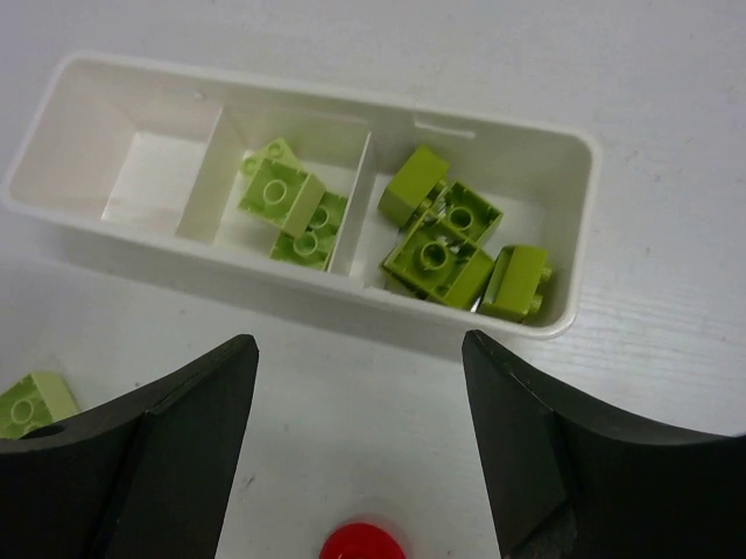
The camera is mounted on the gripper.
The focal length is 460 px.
In pixel coordinates with the origin at the top-left and y increasing downward, which has the larger y value: the round red lego at <358, 540> or the lime-green brick at <511, 297>?
=> The round red lego
If the lime-green brick at <511, 297> and the round red lego at <358, 540> swapped places, which one would move rightward in the picture, the lime-green brick at <511, 297> or the round red lego at <358, 540>?
=> The round red lego
Suppose you tipped the photo onto its side so its top edge faced right. Which of the round red lego at <358, 540> or the lime-green brick at <511, 297> would sit nearer the left edge?
=> The round red lego
If the robot turned its wrist camera as little as possible so that the lime-green brick at <511, 297> just slipped out of view, would it turn left or right?
=> Left
